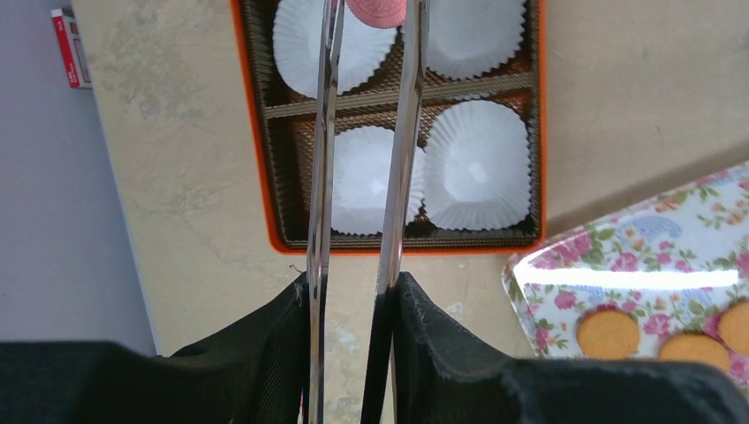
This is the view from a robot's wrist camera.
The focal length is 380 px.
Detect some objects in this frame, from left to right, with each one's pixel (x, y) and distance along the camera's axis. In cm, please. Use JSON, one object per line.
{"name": "red and white box", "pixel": [70, 41], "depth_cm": 37.9}
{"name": "white paper liner", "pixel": [297, 26], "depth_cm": 28.8}
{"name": "white paper liner", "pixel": [362, 155], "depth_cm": 30.9}
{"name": "white paper liner", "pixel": [470, 39], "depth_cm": 26.6}
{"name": "white paper liner", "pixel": [477, 169], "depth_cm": 28.9}
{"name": "floral tray", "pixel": [674, 261], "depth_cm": 27.0}

